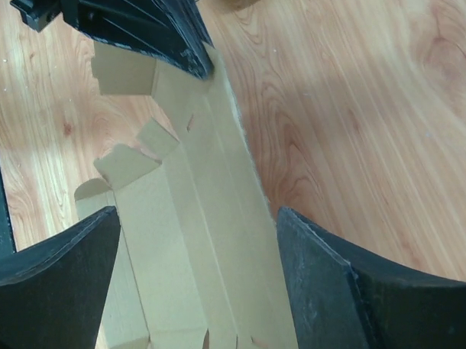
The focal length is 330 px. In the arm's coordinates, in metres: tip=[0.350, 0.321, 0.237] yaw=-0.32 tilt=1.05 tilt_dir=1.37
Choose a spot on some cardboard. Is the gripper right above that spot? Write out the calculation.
Cardboard: pixel (204, 290)
Where the gripper would land: (235, 224)
Error right in the image ≈ -0.032 m
Error up in the image ≈ -0.070 m
Image right, in the arm's axes = (cos(yaw), sin(yaw)) = (cos(-0.32), sin(-0.32)) = (0.949, -0.315)
Image up, in the arm's axes = (-sin(yaw), cos(yaw)) = (0.315, 0.949)
Move = error right × image right + error up × image up = -0.032 × (0.949, -0.315) + (-0.070) × (0.315, 0.949) = (-0.052, -0.056) m
New position = tip + move = (0.350, 0.321) + (-0.052, -0.056) = (0.298, 0.265) m
Length of the move = √((-0.052)² + (-0.056)²) = 0.076 m
Lined up (within 0.02 m)? 0.076 ≥ 0.02, so no
